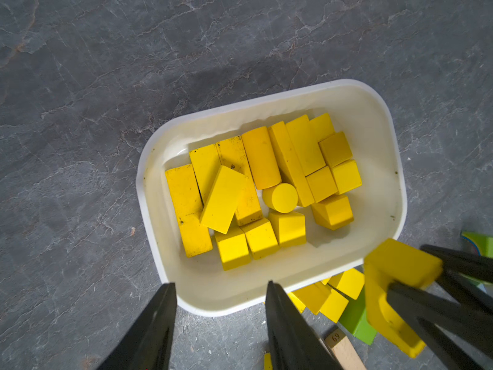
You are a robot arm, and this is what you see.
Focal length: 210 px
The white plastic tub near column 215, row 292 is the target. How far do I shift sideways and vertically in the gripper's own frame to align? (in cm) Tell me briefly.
Shift 0.3 cm left and 8.9 cm down.
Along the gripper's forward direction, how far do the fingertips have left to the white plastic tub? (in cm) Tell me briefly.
Approx. 6.7 cm.
